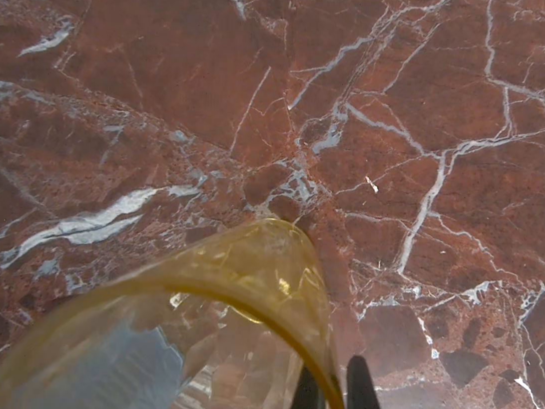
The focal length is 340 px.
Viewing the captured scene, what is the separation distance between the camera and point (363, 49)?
21.4 centimetres

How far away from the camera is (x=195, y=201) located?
232mm

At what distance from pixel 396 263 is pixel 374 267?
15 mm

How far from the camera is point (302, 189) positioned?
0.221 meters

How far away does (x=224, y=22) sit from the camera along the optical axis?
0.748 ft

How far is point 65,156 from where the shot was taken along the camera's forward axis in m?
0.243

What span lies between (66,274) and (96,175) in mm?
59

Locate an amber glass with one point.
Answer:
[263, 271]

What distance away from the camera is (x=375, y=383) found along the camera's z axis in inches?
8.50

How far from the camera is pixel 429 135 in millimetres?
208

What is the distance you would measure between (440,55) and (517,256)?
0.139m

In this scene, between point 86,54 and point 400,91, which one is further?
point 86,54

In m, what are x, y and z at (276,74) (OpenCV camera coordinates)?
(0.005, -0.081, 0.223)

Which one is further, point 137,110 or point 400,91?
point 137,110

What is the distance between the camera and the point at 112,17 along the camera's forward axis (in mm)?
238

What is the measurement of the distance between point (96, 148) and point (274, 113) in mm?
113

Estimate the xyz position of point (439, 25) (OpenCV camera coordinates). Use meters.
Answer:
(0.114, -0.115, 0.206)
